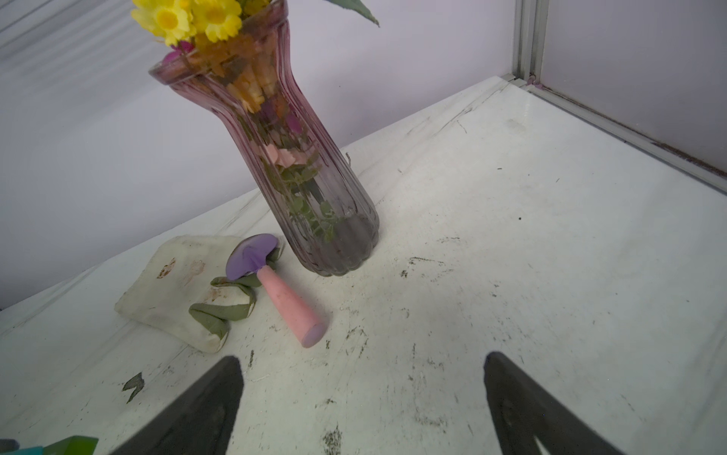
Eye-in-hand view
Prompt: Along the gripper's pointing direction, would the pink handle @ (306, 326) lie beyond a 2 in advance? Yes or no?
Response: yes

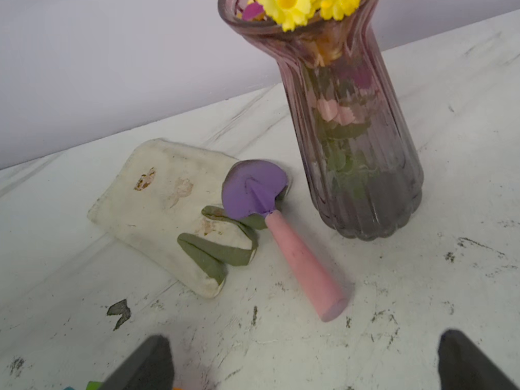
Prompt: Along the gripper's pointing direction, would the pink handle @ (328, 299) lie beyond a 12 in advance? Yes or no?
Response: no

